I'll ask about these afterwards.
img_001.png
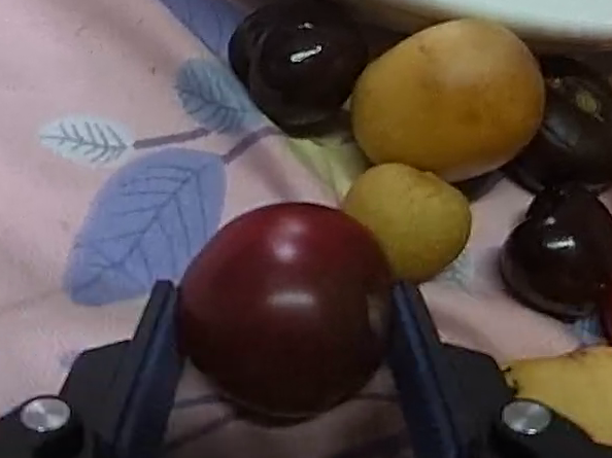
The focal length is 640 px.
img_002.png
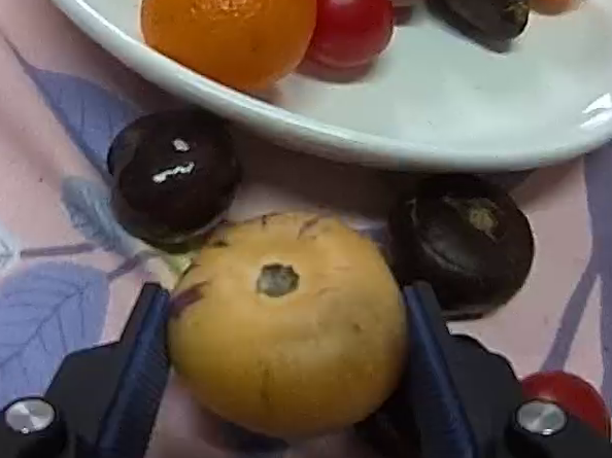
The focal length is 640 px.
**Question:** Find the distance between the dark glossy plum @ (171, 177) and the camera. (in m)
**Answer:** 0.141 metres.

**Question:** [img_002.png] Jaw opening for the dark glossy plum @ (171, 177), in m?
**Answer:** I'd put it at 0.031 metres.

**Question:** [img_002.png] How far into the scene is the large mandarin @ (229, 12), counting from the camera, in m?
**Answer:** About 0.151 metres.

